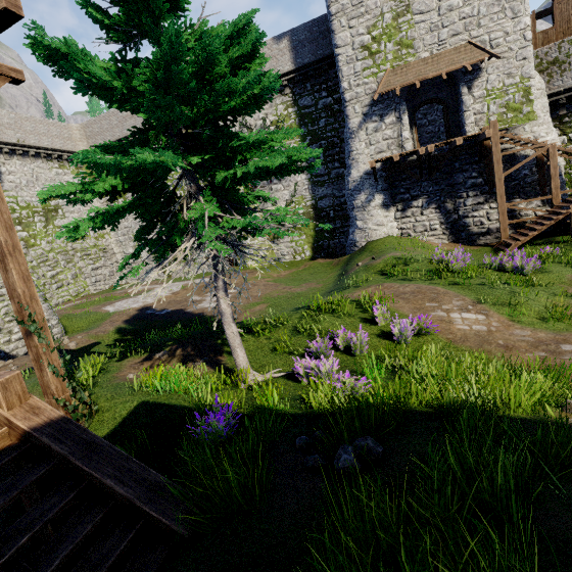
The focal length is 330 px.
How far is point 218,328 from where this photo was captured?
11829mm

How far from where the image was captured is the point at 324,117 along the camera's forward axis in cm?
2369

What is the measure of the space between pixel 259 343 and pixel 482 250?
48.9 feet

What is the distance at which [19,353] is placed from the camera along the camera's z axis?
50.1 ft

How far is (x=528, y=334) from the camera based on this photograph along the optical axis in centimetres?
817

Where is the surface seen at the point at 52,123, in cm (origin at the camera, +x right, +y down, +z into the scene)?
(-2064, -1440, 2751)

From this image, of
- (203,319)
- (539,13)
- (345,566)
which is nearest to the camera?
(345,566)

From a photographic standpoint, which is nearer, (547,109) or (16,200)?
(547,109)

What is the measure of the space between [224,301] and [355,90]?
61.7ft

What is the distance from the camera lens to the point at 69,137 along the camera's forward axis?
2895 cm

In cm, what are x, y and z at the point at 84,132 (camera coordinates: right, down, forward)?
(-1910, -1455, 2961)

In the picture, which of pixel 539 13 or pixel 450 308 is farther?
pixel 539 13

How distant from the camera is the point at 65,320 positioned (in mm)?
19360

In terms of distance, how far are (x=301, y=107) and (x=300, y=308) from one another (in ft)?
62.1

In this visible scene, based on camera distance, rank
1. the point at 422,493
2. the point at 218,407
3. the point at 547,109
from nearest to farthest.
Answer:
1. the point at 422,493
2. the point at 218,407
3. the point at 547,109

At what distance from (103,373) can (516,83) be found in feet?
77.2

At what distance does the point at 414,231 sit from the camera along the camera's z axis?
826 inches

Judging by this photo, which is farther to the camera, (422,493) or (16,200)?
(16,200)

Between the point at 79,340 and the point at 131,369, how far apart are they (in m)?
7.42

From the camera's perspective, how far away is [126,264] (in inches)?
309

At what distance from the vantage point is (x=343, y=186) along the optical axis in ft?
80.5

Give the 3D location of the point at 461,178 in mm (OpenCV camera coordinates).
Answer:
(10323, -6401, 19639)

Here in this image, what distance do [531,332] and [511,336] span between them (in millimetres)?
561
